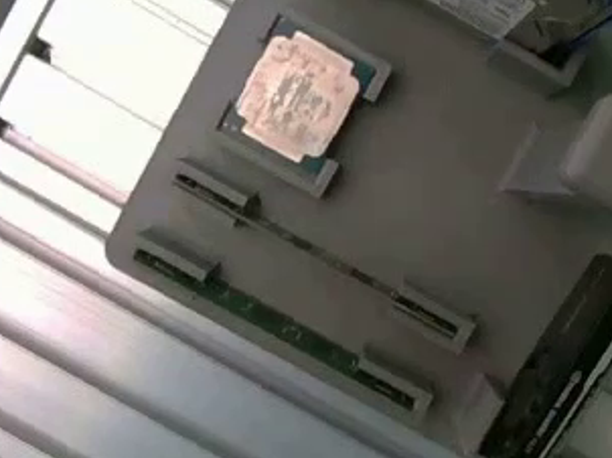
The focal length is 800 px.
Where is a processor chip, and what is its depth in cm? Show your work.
Pixel: (298, 96)
Edges: (269, 146), (325, 48)
Apparent size = sqrt((325 - 269)^2 + (146 - 48)^2) = 113 px
Actual size ≈ 4.8 cm
Distance from the camera = focal length * actual size / apparent size = 800 * 4.8 / 113 = 34.0 cm
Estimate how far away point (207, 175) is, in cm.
33.1
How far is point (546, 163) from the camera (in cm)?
30.3
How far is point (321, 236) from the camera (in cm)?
35.5
